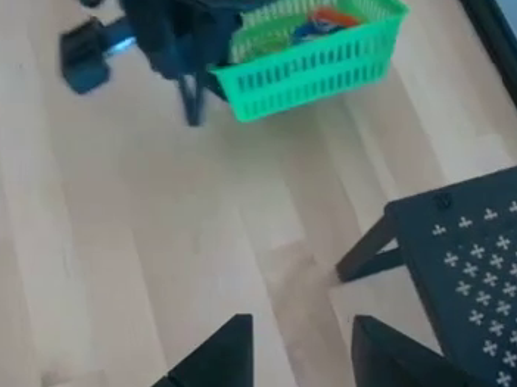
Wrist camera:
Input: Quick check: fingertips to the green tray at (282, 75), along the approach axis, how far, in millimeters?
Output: Approximately 283 mm.
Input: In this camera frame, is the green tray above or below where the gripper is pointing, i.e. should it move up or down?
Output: Up.
